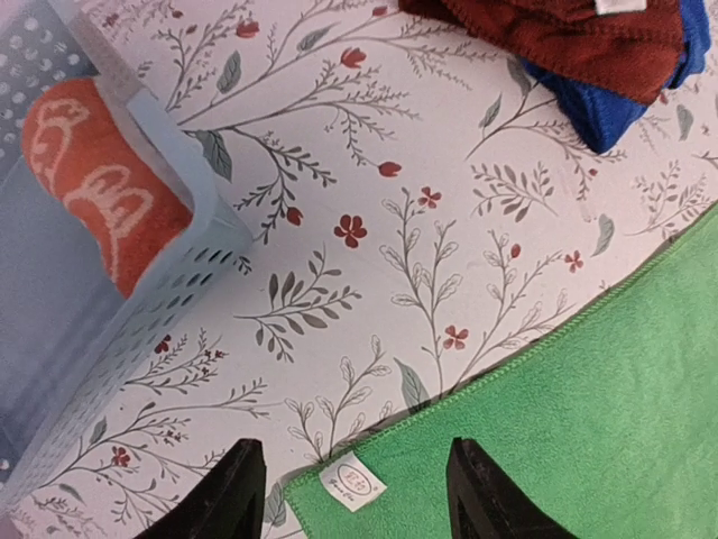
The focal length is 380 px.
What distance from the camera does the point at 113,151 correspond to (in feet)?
0.50

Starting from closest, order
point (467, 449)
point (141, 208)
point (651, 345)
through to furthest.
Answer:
point (467, 449) → point (141, 208) → point (651, 345)

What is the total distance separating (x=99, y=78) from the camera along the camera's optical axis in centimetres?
16.5

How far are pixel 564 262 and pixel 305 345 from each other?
0.15 meters

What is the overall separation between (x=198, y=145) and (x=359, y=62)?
107 mm

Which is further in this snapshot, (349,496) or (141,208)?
(349,496)

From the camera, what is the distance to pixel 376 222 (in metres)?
0.20

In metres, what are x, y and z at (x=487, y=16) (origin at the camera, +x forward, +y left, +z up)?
(0.164, -0.069, 0.130)

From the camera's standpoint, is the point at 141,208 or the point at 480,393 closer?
the point at 141,208

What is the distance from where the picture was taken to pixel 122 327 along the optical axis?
0.12 m

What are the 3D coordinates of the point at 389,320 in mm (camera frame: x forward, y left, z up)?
(197, -18, -29)

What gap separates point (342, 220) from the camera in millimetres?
200

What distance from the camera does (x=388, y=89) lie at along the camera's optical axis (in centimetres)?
20.3

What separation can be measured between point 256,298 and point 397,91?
140 mm

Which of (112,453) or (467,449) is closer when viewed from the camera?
(467,449)

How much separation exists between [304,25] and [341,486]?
0.910 feet

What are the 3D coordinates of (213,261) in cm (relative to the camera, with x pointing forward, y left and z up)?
(16.5, 6.4, 0.2)

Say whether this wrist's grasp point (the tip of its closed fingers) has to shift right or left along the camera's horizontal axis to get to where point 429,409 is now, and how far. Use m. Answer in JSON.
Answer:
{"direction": "right", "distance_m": 0.039}

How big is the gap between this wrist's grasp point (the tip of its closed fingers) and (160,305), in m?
0.10

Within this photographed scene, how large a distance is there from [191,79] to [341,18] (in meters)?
0.10

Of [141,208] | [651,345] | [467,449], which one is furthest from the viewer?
[651,345]

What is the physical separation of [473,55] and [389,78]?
56mm

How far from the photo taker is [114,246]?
0.469 ft

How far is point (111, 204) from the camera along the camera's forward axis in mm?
141

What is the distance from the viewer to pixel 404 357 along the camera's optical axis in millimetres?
196

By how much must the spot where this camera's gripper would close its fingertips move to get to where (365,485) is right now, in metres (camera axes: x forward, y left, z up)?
(0.098, -0.005, -0.073)

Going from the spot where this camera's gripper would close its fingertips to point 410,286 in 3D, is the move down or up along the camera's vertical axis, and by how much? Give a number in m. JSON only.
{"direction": "up", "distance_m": 0.040}
